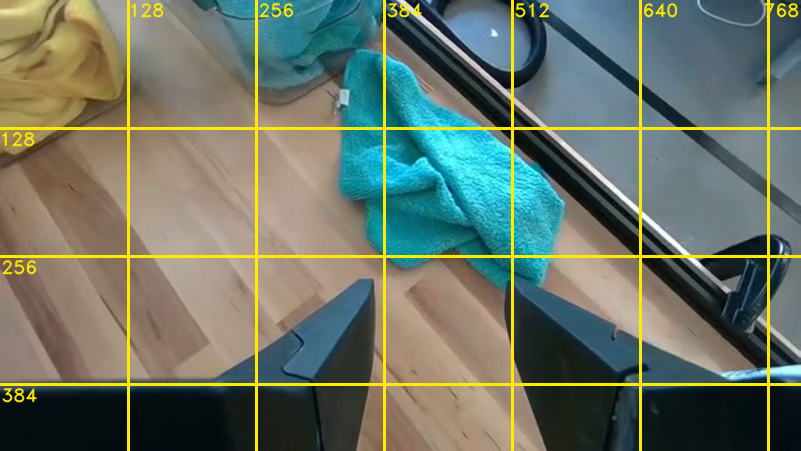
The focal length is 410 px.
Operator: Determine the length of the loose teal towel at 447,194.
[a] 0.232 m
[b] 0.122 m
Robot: [a] 0.232 m
